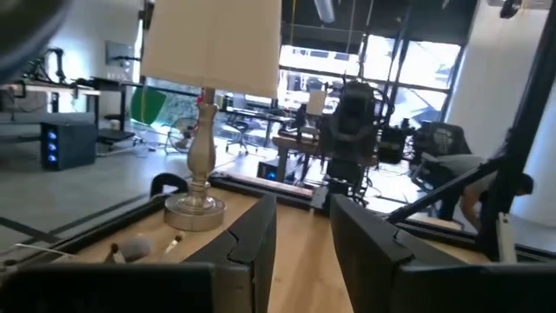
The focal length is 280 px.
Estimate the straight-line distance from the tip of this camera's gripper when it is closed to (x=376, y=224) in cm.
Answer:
3.6

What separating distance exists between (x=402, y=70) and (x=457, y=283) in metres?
4.014

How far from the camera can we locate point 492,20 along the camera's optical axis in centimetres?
327.1

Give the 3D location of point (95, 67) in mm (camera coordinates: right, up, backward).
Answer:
(-2464, 1230, -3734)

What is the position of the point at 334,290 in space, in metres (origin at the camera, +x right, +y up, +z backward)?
(0.084, -0.204, -0.435)

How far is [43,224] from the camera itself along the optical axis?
1919 millimetres

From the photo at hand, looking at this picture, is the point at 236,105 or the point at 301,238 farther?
the point at 236,105

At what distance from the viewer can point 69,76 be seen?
11.507 ft

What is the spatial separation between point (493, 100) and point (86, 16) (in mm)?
5144

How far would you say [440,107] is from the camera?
3500mm

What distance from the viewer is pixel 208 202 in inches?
23.22

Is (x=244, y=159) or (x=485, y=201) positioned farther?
(x=244, y=159)

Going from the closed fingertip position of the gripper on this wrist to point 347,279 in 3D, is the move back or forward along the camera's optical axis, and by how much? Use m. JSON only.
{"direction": "back", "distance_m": 0.021}

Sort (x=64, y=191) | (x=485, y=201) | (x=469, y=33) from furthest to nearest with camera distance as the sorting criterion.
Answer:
(x=469, y=33), (x=64, y=191), (x=485, y=201)

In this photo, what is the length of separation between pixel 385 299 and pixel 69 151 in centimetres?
371.6

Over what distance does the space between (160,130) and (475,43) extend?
4.650 metres

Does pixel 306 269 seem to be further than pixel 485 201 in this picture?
No

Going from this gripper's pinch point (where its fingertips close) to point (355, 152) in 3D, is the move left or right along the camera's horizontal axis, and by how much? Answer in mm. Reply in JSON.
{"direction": "right", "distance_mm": 123}

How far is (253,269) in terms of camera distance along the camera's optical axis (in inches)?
2.38

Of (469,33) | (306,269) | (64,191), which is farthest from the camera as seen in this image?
(469,33)

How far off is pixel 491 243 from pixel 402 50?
11.397ft

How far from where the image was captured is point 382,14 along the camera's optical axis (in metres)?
3.622

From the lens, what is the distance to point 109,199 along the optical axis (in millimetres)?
2445

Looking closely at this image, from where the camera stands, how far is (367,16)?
3668mm

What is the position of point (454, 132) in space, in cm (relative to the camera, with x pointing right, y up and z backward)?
(158.8, 24.1, -253.5)

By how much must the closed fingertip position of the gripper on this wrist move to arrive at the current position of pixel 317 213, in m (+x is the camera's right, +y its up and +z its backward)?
(0.088, -0.122, -0.622)

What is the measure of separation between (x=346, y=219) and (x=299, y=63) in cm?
405.6
